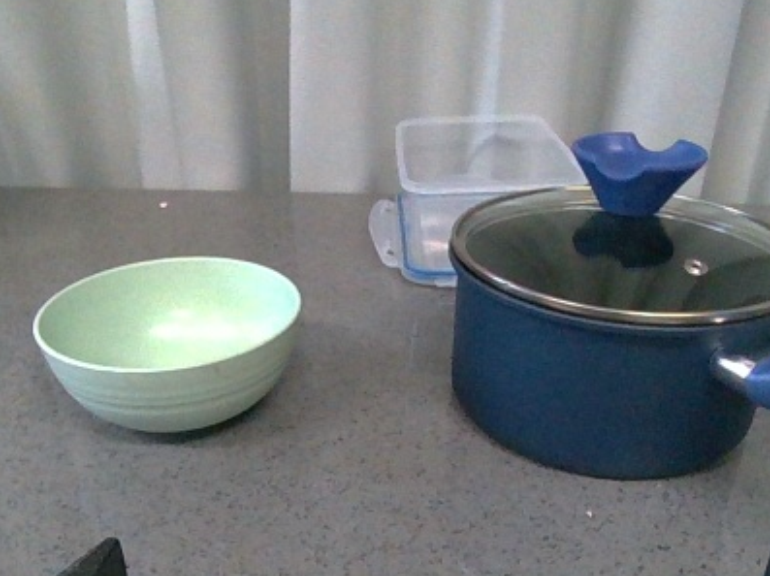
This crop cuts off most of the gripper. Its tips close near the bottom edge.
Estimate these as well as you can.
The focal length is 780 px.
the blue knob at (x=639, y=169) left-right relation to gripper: right
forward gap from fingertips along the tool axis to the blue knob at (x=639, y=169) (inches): 10.4
